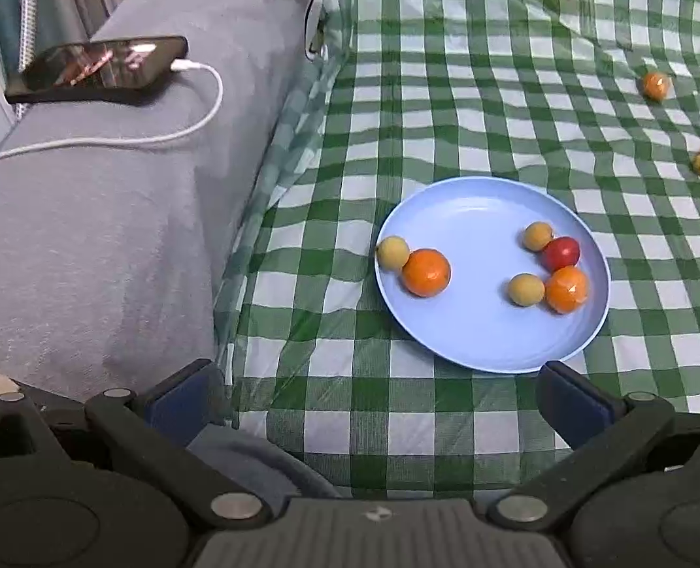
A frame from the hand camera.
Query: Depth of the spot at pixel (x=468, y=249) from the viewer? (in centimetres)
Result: 41.2
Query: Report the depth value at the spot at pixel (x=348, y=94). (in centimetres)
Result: 55.7
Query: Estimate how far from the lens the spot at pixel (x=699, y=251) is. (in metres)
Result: 0.398
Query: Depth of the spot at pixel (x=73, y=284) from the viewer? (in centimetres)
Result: 24.1
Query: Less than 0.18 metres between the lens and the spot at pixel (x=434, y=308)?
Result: no
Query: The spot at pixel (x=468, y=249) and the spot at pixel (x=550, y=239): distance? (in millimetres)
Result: 73
